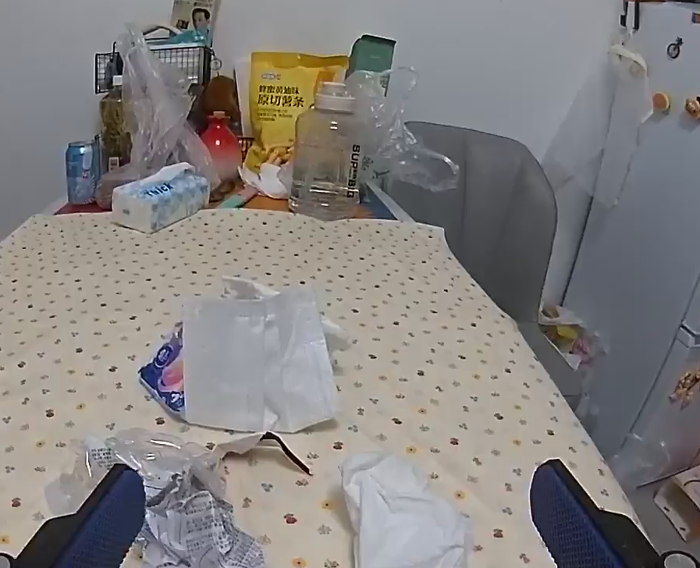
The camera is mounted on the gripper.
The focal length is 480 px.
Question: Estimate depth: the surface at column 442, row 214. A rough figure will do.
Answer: 1.19 meters

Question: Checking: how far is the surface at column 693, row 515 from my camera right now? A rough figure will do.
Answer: 1.04 meters

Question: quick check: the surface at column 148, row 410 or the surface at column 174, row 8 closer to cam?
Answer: The surface at column 148, row 410

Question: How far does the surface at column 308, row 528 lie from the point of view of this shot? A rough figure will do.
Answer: 0.25 meters

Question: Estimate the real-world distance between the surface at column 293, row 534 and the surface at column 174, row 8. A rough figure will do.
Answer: 1.10 meters

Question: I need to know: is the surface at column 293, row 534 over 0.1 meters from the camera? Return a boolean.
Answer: True

